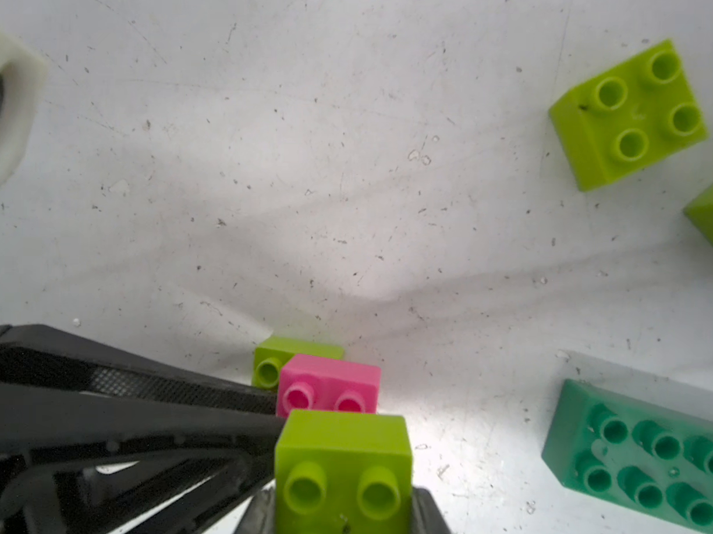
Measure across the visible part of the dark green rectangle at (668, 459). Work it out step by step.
Physical span ≈ 3.3 cm
Opposite edges: (650, 516), (683, 414)
Span in pixels = √((683 − 650)² + (516 − 414)²) = 107 px
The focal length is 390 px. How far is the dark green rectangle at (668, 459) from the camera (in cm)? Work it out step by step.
Distance = focal length × physical span / span in pixels = 390 × 3.3 / 107 = 12.0 cm
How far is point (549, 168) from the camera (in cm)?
14.5
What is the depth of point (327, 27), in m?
0.153
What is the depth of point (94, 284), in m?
0.172
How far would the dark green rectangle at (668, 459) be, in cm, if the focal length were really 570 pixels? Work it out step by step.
Distance = focal length × physical span / span in pixels = 570 × 3.3 / 107 = 17.6 cm
